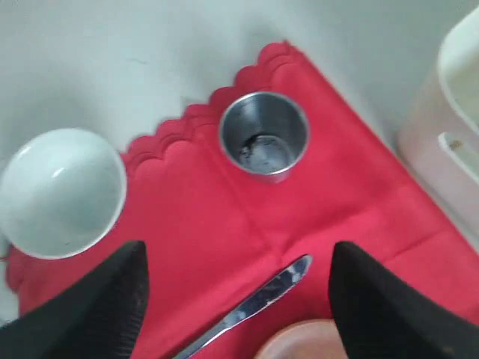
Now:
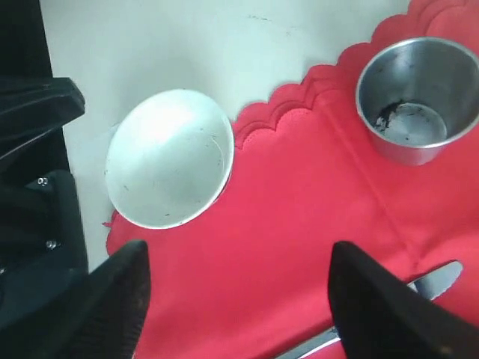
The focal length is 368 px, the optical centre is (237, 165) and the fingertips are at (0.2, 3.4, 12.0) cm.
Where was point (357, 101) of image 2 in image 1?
[220, 139]
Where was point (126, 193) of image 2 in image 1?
[21, 227]
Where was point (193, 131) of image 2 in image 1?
[85, 164]
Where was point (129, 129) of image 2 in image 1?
[20, 166]
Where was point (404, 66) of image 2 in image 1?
[254, 110]
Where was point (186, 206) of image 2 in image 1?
[85, 233]
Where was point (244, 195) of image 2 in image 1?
[140, 218]
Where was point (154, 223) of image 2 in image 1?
[55, 253]
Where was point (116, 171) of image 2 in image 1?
[9, 206]
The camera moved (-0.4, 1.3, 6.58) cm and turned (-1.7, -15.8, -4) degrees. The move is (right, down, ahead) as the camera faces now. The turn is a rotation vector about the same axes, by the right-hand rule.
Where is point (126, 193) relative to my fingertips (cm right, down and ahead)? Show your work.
In image 1: (21, 227)
Lens distortion: small, but the shift is too small to rely on once the turn is undone
Estimated depth ≈ 33.6 cm
Right of the camera = (x − centre x) × depth / focal length = (126 − 237) × 33.6 / 368 = -10.1 cm
Down from the camera = (y − centre y) × depth / focal length = (193 − 165) × 33.6 / 368 = 2.6 cm
Offset = (right, down, depth) − fingertips = (-10.1, 2.6, 33.6) − (0.2, 3.4, 12.0) = (-10.3, -0.8, 21.6) cm
Would the fingertips close on that exact spot? no
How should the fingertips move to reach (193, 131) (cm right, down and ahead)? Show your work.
In image 1: (85, 164)
Lens distortion: small
Without the rotation = (85, 164) rotated by (1.7, 15.8, 4) degrees = (195, 147)
Disparity in y = 147 − 131 = 16 px
Pixels from centre = 147 − 165 = -18 px
Depth = (focal length × move down − pixels from centre × move ahead) / disparity = (368 × 1.3 − (-18) × 6.58) / 16 = (478.4 − (-118.44)) / 16 = 596.84 / 16 = 37.3 cm
Right of the camera = (x − centre x) × depth / focal length = (193 − 237) × 37.3 / 368 = -4.5 cm
Down from the camera = (y − centre y) × depth / focal length = (131 − 165) × 37.3 / 368 = -3.4 cm
Offset = (right, down, depth) − fingertips = (-4.5, -3.4, 37.3) − (0.2, 3.4, 12.0) = (-4.7, -6.8, 25.3) cm
Would the fingertips close on that exact spot? no
